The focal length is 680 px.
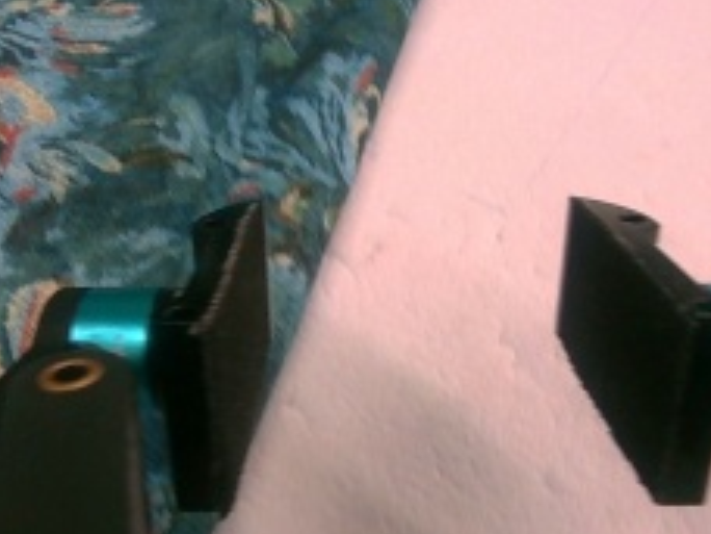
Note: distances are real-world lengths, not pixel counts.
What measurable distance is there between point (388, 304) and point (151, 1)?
14.1 cm

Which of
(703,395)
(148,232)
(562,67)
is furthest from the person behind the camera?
(562,67)

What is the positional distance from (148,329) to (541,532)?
8.6 centimetres

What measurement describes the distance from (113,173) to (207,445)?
0.368 ft

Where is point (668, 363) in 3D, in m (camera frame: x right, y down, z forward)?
(0.037, 0.011, 0.080)

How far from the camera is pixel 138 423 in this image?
2.62 inches

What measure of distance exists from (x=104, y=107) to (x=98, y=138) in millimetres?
13

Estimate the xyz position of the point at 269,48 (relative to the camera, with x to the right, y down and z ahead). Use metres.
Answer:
(-0.025, -0.064, 0.197)

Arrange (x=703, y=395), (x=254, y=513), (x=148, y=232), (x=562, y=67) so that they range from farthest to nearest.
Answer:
(x=562, y=67) > (x=148, y=232) > (x=254, y=513) > (x=703, y=395)

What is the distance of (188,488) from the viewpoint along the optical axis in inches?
3.34

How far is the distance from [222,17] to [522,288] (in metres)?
0.128

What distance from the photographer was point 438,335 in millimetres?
152

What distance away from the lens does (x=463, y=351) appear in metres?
0.150

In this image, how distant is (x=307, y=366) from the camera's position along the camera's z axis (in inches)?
5.86

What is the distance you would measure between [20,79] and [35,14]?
3.4 centimetres

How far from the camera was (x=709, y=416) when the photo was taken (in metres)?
0.079

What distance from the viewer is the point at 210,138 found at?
175 millimetres

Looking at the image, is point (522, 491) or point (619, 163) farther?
point (619, 163)

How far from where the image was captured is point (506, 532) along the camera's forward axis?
0.418 feet

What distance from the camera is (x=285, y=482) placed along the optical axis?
0.440 feet

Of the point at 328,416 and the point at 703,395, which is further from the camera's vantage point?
the point at 328,416

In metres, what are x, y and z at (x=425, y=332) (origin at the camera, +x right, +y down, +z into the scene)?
(0.016, 0.015, 0.153)

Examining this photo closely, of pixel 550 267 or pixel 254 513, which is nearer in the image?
pixel 254 513
